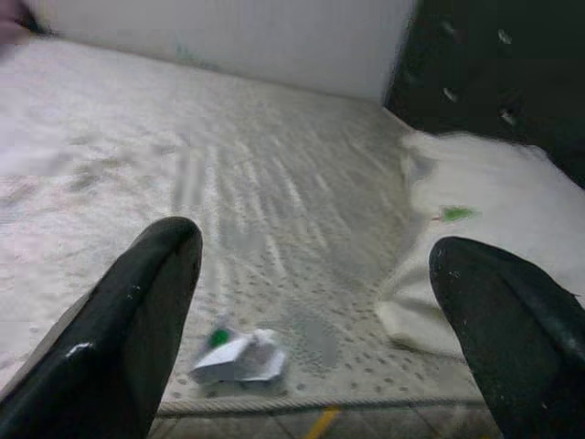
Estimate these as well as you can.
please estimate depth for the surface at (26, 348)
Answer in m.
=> 0.308 m.
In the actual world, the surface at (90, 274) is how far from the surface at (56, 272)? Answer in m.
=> 0.033 m.
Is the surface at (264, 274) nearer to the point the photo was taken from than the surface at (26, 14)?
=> Yes.
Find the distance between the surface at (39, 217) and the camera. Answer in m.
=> 0.451 m.
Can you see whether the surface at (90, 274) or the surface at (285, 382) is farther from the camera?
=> The surface at (90, 274).
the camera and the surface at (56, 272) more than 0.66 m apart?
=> No.
